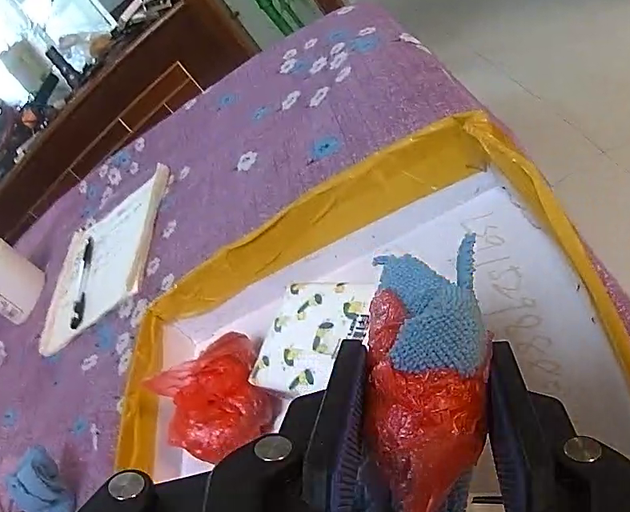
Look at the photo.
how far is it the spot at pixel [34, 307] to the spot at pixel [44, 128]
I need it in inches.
30.8 in
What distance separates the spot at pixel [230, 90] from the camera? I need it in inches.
Looks like 22.8 in.
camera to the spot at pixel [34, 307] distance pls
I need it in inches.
Its depth is about 23.0 in.
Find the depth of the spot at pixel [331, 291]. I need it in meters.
Its depth is about 0.215 m.
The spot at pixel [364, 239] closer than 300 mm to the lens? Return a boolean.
True
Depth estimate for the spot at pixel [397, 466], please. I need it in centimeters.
I'd estimate 9.4 cm.
